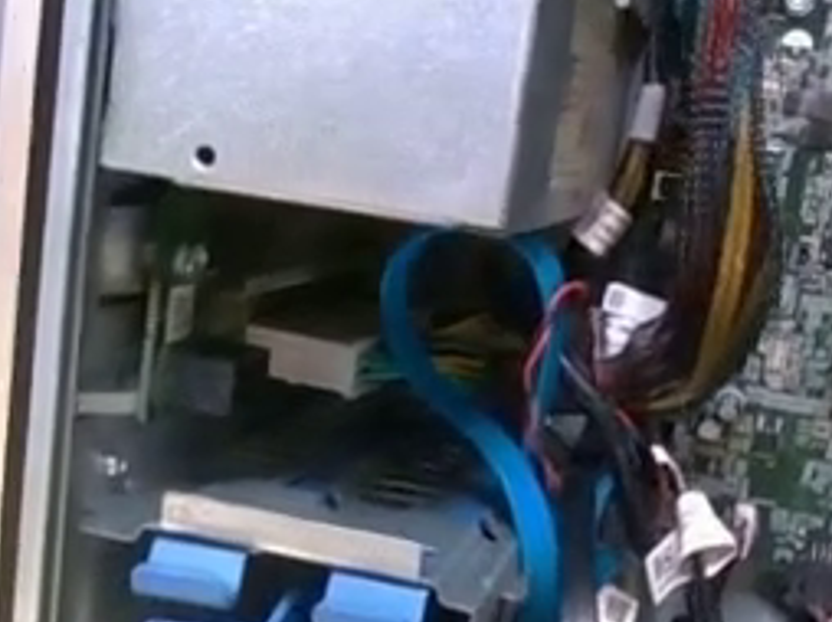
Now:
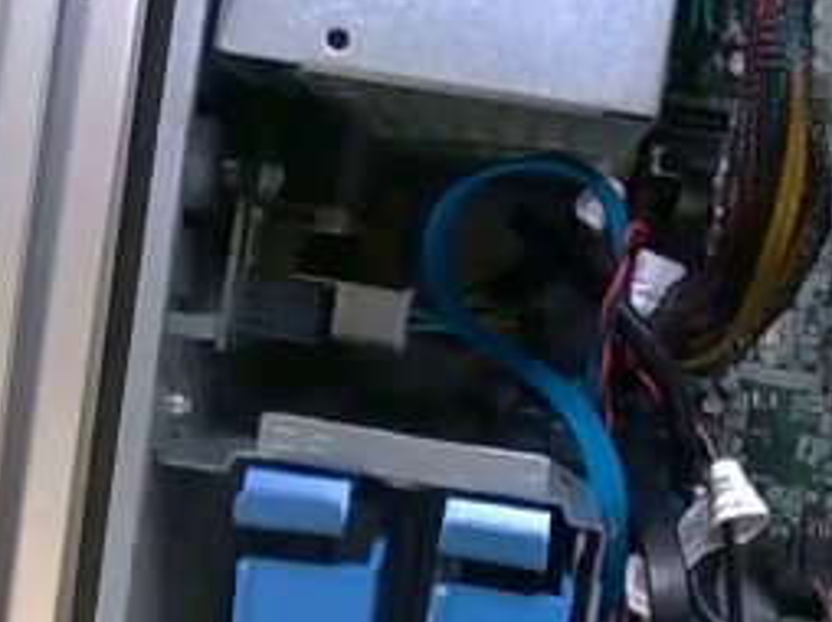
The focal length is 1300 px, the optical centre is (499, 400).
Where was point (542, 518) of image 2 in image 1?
[417, 598]
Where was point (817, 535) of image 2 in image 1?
[819, 560]
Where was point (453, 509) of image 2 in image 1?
[335, 585]
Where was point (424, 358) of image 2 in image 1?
[389, 397]
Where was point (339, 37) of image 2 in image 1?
[206, 153]
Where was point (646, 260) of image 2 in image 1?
[625, 296]
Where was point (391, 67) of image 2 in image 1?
[256, 181]
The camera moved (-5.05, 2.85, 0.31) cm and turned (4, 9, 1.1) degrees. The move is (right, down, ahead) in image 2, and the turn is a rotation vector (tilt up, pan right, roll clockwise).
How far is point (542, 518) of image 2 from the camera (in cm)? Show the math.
In image 1: (417, 598)
Lens distortion: small
Without the rotation = (417, 598) rotated by (-4, -9, -1.1) degrees = (210, 701)
Shift in x = 210 − 542 = -332 px
Pixels from centre = 210 − 499 = -289 px
Depth = (focal length × move right − pixels from centre × move ahead) ÷ shift = (1300 × (-5.05) − (-289) × 0.31) ÷ (-332) = (-6565 − (-89.59)) ÷ (-332) = -6475.41 ÷ (-332) = 19.5 cm
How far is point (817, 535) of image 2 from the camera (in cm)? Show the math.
In image 1: (819, 560)
Lens distortion: small
Without the rotation = (819, 560) rotated by (-4, -9, -1.1) degrees = (615, 644)
Shift in x = 615 − 817 = -202 px
Pixels from centre = 615 − 499 = 116 px
Depth = (focal length × move right − pixels from centre × move ahead) ÷ shift = (1300 × (-5.05) − 116 × 0.31) ÷ (-202) = (-6565 − 35.96) ÷ (-202) = -6600.96 ÷ (-202) = 32.7 cm
